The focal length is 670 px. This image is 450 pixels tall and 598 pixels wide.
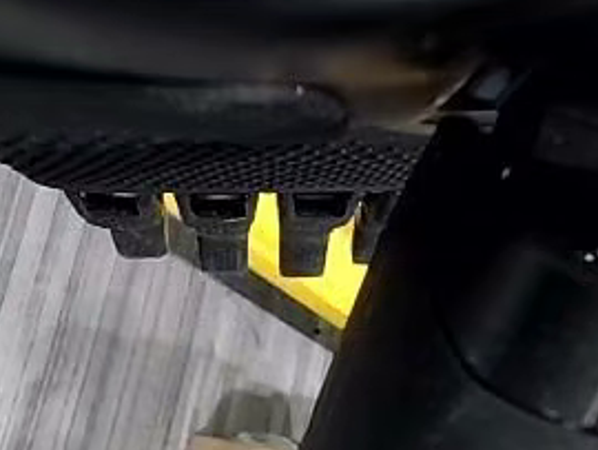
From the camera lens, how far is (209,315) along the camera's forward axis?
99.5 cm

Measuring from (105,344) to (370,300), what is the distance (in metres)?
0.828

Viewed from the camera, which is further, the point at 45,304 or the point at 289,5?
the point at 45,304

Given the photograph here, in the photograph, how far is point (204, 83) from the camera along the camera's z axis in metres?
0.061

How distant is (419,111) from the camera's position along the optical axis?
0.211ft

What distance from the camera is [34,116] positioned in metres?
0.067

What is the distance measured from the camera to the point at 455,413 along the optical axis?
0.061 meters

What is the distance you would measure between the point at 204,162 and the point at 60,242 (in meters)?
0.758

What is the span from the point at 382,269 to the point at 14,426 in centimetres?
77.7

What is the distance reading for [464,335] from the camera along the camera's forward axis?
0.060 m

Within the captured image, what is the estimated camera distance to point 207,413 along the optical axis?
98.8 cm

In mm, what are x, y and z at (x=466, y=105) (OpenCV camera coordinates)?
(15, -11, 63)

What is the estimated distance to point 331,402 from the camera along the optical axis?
73 mm

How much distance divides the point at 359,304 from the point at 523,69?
28mm

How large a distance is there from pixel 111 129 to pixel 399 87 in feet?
0.095

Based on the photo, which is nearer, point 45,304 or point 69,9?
point 69,9

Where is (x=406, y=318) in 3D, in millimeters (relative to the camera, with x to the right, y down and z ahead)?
(10, 9, 65)

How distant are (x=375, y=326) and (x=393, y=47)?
0.089ft

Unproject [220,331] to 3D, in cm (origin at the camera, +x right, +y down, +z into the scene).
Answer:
(-12.0, 16.4, 101.7)

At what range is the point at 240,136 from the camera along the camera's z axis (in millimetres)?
69
